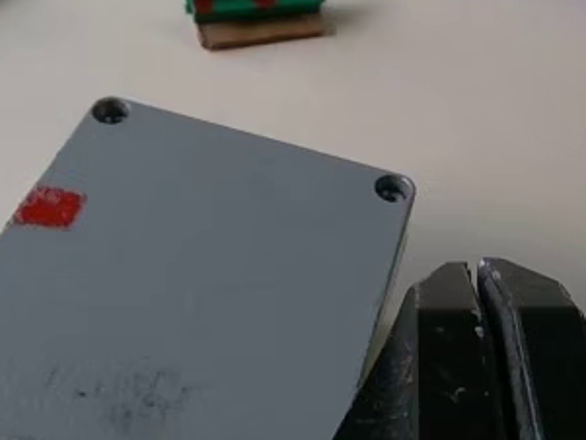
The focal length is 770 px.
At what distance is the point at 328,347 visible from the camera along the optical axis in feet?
0.445

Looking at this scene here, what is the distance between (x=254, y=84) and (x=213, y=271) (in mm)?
127

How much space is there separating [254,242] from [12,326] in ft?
0.147

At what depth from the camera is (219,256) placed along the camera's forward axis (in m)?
0.150

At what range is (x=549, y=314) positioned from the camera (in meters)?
0.074

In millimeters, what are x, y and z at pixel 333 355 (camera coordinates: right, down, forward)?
(7, 24, 135)

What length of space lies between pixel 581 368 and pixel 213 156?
11.2 cm

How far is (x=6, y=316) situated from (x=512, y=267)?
9.2 centimetres

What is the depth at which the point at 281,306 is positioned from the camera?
142mm

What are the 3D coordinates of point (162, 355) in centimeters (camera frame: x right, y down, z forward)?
(-2.2, 2.3, 13.6)

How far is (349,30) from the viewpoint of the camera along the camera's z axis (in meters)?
0.281

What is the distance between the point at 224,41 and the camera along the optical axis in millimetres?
268

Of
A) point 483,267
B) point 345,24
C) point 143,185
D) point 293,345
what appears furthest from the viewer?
point 345,24

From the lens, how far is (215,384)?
0.133 m

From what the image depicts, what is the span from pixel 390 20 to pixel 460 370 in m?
0.237

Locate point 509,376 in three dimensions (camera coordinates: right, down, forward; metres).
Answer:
(0.020, 0.014, 0.069)

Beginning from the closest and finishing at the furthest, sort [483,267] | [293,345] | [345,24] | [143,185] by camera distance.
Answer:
1. [483,267]
2. [293,345]
3. [143,185]
4. [345,24]

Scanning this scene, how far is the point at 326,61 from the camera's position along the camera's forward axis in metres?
0.270

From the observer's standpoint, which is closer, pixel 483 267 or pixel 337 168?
pixel 483 267

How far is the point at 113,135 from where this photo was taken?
0.168 m

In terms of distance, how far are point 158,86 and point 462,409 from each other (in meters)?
0.212

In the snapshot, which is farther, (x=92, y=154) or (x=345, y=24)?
(x=345, y=24)
